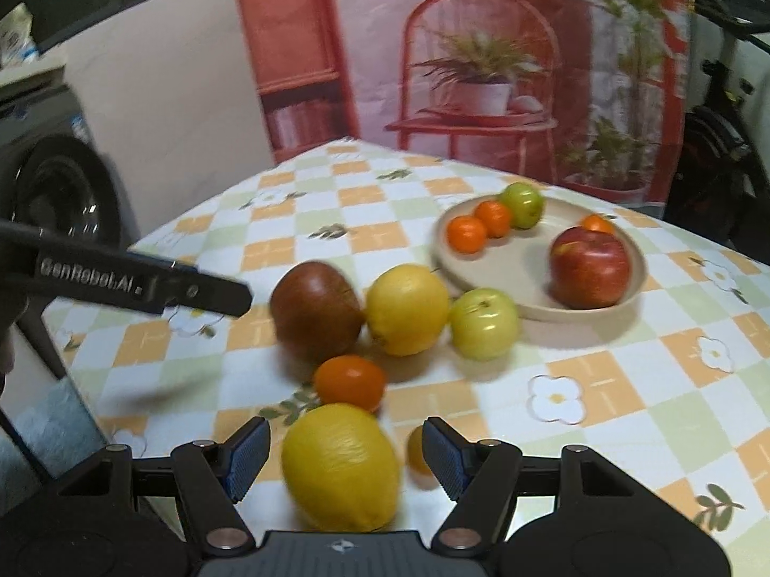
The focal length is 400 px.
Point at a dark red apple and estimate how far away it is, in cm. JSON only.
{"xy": [317, 310], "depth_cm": 24.1}
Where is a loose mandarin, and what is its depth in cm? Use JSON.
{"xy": [349, 383], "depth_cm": 21.9}
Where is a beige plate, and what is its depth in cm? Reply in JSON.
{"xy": [520, 266], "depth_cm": 31.9}
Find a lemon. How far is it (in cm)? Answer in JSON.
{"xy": [339, 465], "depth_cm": 15.9}
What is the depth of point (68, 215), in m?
1.035
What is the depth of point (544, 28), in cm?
66.3
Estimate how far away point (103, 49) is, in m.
0.856
